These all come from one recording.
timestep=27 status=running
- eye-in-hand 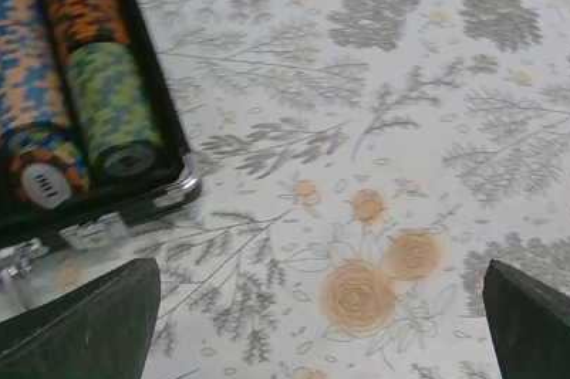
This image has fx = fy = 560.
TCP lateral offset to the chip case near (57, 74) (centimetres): 15.0 to the left
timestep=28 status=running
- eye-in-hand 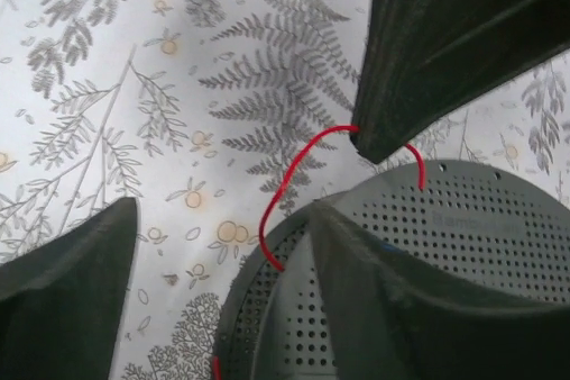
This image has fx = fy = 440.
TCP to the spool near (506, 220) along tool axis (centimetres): 2.2
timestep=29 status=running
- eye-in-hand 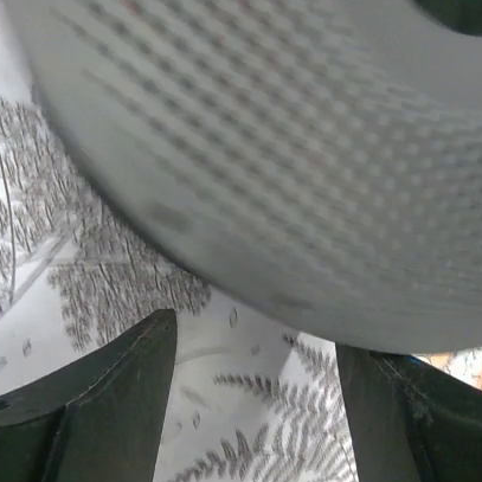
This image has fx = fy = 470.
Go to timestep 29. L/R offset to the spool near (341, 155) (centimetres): 1.8 to the right
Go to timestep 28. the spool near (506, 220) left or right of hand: right
